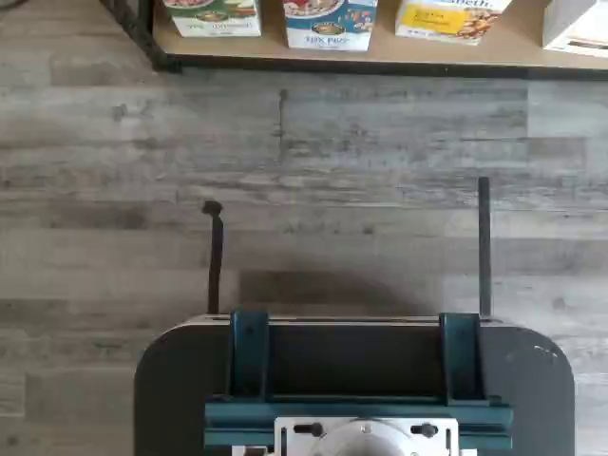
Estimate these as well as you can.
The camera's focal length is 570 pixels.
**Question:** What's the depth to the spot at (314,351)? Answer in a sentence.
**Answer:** The camera is 64.9 centimeters from the spot at (314,351).

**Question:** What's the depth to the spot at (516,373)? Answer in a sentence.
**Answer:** I'd say 64.0 centimeters.

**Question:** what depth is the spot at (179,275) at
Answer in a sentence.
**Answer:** It's roughly 98.9 centimeters from the lens.

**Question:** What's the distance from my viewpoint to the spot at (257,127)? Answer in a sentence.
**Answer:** It's 98.9 centimeters away.

